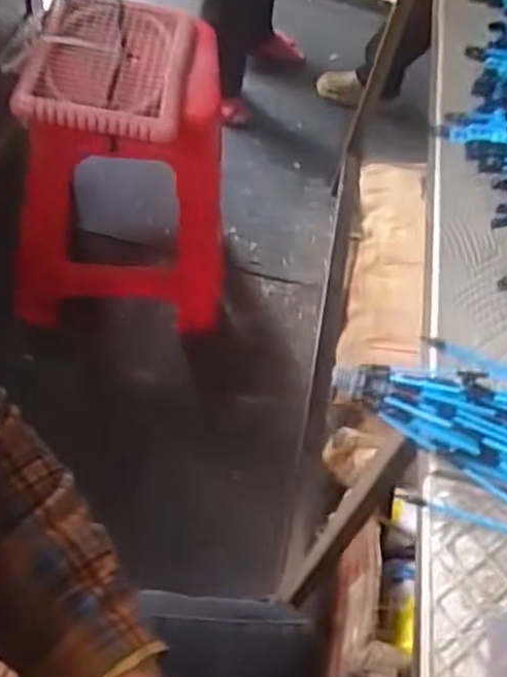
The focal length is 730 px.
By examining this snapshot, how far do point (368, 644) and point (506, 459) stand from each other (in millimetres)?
591

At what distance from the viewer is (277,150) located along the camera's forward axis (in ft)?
5.965

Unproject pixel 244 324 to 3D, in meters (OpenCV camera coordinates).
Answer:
(-0.018, -0.030, 1.521)

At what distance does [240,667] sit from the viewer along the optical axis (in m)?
0.564

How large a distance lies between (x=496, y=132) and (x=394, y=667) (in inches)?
26.71

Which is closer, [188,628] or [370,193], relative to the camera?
[188,628]

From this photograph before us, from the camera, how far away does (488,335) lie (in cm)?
55.5

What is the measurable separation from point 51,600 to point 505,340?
0.370 meters

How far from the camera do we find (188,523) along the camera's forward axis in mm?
1320

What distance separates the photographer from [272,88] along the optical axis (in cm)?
193.8

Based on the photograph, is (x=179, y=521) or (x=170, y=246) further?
(x=170, y=246)

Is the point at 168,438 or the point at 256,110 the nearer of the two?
the point at 168,438

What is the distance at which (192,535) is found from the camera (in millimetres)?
1307

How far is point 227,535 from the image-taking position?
1.290 m

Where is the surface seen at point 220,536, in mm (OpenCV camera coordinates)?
(-60, 351, 1294)

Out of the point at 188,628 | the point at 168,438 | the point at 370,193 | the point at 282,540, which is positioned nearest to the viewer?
the point at 188,628

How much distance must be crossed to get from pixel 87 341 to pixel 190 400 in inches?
9.15

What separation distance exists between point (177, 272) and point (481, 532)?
99.1 cm

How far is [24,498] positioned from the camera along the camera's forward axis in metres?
0.389

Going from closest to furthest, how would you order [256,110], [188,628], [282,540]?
1. [188,628]
2. [282,540]
3. [256,110]

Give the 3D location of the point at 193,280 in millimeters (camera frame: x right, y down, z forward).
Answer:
(-114, -108, 1381)

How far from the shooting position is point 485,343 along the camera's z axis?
54.9cm

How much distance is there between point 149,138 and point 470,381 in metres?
0.742
